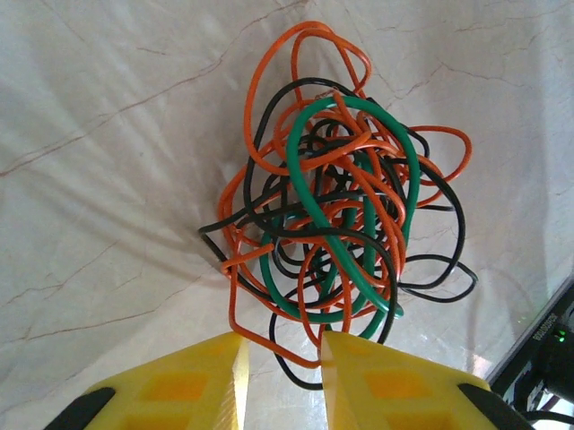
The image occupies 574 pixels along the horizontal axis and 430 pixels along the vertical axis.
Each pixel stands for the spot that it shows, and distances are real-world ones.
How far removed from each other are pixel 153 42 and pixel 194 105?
1.8 cm

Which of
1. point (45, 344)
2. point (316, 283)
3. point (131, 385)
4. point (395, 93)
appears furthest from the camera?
point (395, 93)

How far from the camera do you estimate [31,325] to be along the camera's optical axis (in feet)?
0.276

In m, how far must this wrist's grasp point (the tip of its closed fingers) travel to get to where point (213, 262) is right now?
0.035

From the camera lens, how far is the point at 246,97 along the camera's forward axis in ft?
0.343

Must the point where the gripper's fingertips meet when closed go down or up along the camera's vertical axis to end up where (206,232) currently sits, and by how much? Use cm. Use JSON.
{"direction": "up", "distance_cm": 3.0}

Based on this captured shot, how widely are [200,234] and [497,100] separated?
18.4 centimetres

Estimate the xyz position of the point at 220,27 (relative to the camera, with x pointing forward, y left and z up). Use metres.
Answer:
(0.095, 0.017, 0.052)

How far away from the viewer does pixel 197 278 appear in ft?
0.355

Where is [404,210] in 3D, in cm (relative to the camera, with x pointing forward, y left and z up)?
(9.5, -3.3, 0.2)

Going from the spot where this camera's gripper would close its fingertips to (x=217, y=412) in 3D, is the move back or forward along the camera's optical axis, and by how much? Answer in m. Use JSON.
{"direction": "back", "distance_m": 0.035}

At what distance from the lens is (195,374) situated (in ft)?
0.234

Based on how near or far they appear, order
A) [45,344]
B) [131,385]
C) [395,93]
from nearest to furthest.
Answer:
[131,385]
[45,344]
[395,93]

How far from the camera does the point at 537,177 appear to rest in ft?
0.836

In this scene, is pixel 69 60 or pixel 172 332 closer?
pixel 69 60

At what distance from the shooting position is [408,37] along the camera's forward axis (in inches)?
5.53

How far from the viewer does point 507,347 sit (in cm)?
29.6

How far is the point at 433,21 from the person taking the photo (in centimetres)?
14.8

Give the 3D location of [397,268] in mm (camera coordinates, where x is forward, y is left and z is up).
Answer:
(92, -30, -14)

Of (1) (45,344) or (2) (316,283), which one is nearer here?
(1) (45,344)

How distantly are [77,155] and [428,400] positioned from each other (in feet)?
0.293

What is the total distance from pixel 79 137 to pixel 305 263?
73mm

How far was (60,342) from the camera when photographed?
0.089m

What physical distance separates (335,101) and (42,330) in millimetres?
93

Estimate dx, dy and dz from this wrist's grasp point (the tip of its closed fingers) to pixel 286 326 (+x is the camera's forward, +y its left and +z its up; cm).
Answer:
(4.2, -0.1, -0.7)

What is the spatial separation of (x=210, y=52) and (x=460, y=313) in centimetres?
21.6

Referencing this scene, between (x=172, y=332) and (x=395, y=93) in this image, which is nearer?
(x=172, y=332)
